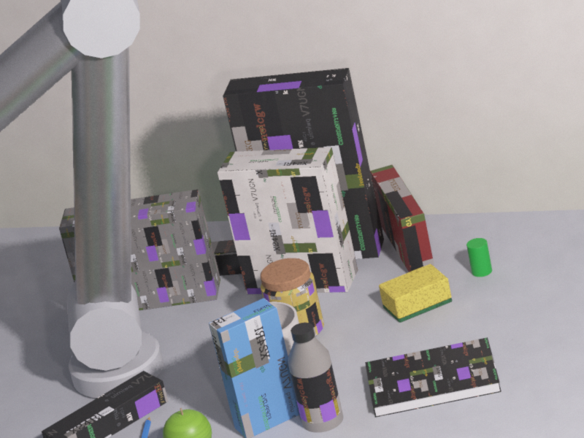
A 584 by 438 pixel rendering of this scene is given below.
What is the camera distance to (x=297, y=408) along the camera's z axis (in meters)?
3.127

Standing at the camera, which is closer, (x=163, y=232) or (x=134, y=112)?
(x=163, y=232)

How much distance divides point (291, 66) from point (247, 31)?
8.9 cm

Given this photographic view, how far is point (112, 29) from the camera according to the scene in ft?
9.909

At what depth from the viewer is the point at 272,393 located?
3.099 m

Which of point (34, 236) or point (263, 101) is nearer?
point (263, 101)

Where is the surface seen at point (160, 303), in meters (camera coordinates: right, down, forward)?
(-0.195, 0.125, 3.458)

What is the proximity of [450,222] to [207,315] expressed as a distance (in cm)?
40.2

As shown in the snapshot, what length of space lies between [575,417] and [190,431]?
0.505 meters

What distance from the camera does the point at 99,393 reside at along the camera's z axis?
3.260 metres

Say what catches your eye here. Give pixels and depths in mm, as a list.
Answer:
- box (255, 368): 3071 mm
- book (432, 377): 3121 mm

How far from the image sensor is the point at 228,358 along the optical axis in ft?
9.992

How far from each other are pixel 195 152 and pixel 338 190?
0.501 m

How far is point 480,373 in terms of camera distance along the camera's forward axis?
310.5 centimetres

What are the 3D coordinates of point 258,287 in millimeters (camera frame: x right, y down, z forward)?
(-49, 102, 3433)

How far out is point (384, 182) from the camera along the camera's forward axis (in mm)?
3458

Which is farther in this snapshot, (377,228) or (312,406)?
(377,228)

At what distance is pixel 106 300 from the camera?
3218 mm
